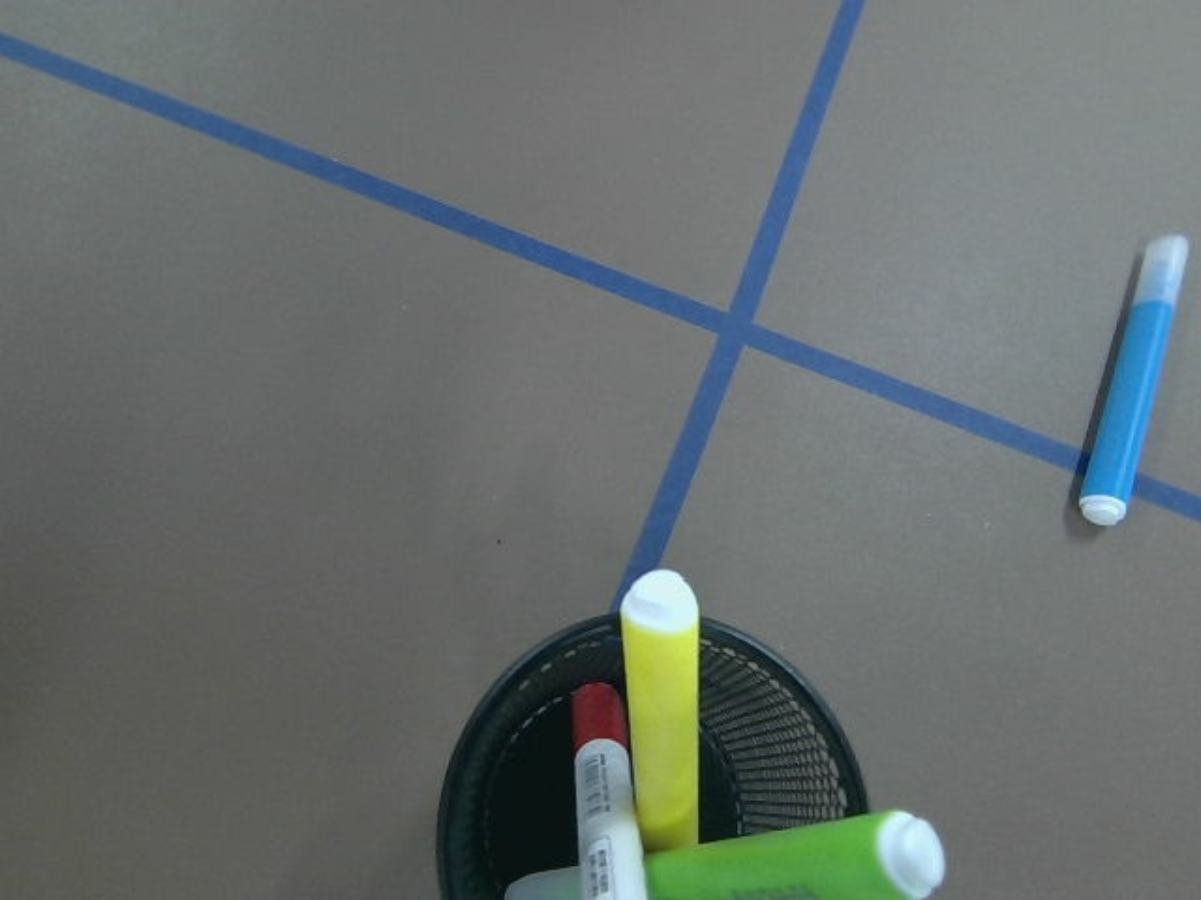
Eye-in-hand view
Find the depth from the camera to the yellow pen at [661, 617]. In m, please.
Its depth is about 0.172 metres.
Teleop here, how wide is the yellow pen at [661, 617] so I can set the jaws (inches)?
roughly 0.6 inches
